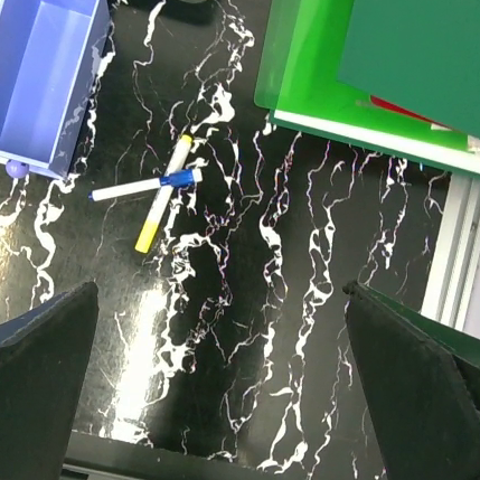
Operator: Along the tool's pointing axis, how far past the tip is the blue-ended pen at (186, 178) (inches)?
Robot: 9.0
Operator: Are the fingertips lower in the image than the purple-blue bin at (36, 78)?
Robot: Yes
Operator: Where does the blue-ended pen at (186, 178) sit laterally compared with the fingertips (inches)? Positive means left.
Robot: +1.3
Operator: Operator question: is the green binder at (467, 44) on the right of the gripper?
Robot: Yes
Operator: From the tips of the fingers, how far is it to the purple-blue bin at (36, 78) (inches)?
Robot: 14.6
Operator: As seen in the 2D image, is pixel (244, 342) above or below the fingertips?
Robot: Below
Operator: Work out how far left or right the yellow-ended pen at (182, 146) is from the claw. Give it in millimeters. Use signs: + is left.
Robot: +38
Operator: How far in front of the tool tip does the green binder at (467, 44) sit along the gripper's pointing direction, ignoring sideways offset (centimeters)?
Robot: 26.7
